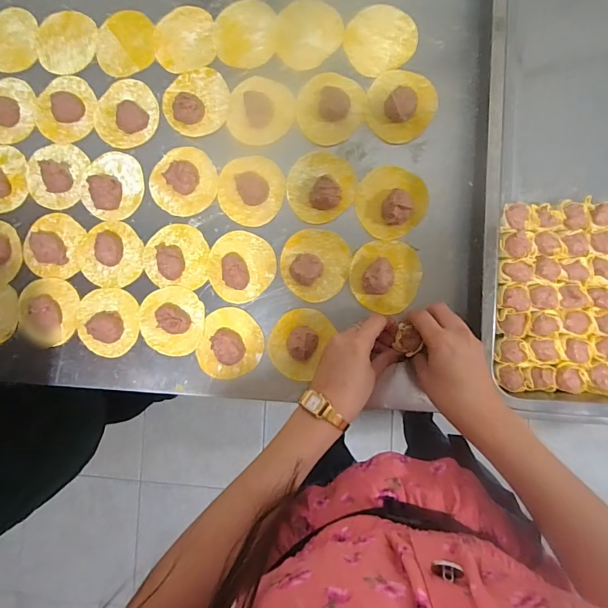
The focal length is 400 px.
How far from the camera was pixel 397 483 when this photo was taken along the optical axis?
0.358m

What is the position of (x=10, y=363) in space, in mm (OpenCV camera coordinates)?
(-362, 74, 498)

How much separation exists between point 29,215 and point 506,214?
0.561 meters

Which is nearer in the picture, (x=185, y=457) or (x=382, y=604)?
(x=382, y=604)

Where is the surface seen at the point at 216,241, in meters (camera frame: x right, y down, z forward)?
(-0.104, -0.074, 0.480)

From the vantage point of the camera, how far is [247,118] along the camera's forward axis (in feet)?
1.599

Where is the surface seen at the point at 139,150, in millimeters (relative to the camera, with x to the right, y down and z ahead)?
(-204, -189, 498)

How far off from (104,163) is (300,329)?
320 millimetres

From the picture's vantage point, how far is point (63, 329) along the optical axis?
1.623ft

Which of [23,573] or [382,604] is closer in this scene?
[382,604]

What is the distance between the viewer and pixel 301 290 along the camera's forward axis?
46.9cm

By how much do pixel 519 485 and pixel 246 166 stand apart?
16.83 inches

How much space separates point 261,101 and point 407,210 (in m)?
0.220

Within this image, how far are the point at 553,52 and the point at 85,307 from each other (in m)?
0.628

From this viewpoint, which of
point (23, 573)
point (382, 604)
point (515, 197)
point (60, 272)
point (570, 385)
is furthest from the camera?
point (23, 573)

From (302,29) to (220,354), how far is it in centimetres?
40.1

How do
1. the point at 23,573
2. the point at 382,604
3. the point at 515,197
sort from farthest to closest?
the point at 23,573
the point at 515,197
the point at 382,604

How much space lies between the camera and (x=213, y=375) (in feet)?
1.566

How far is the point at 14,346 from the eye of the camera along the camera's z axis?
1.639ft

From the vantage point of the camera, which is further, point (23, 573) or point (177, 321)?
point (23, 573)

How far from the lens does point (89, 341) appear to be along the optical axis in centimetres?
48.7

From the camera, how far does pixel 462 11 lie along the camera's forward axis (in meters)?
0.453

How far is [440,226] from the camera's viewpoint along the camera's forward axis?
0.461 meters
